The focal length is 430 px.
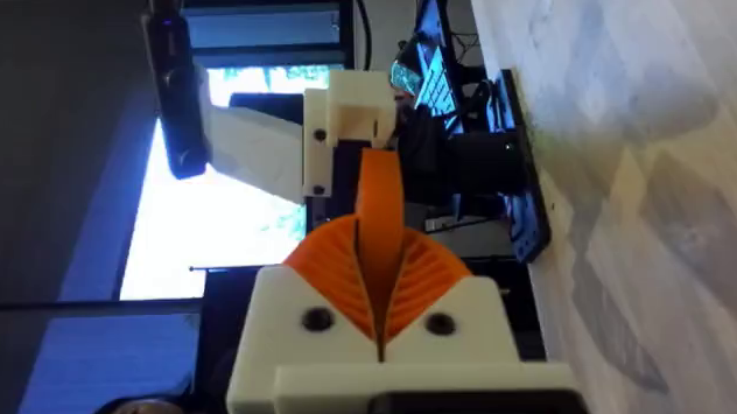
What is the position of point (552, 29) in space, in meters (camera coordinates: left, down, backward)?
(-0.150, -0.145, -0.345)

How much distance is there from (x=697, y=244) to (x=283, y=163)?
0.836ft

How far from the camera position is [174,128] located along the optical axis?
32.5cm

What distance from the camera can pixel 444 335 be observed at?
0.444 ft

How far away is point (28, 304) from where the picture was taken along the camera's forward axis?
2.12 meters

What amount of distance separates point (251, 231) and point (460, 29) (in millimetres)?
1475

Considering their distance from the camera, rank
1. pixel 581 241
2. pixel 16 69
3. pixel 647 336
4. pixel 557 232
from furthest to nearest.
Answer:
1. pixel 16 69
2. pixel 557 232
3. pixel 581 241
4. pixel 647 336

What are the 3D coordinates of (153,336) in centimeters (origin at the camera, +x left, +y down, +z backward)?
(102.9, 62.0, -205.8)

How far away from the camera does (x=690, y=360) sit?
0.693 ft

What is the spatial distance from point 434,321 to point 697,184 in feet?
0.51

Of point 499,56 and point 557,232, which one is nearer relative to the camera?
point 557,232

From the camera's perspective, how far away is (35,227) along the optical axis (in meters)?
2.29

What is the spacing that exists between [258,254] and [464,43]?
148.4 cm

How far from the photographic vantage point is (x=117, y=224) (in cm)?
230.0

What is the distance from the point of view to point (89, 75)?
2658mm

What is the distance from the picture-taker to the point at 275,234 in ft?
7.58

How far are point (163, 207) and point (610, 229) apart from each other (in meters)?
2.45

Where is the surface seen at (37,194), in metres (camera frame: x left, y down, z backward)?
(1.816, -0.071, -2.355)

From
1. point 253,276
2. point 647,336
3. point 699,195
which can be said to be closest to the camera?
point 699,195

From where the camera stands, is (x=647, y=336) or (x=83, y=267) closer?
(x=647, y=336)

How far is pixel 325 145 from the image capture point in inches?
10.99

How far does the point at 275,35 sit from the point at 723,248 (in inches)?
116.18

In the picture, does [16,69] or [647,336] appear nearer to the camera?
[647,336]
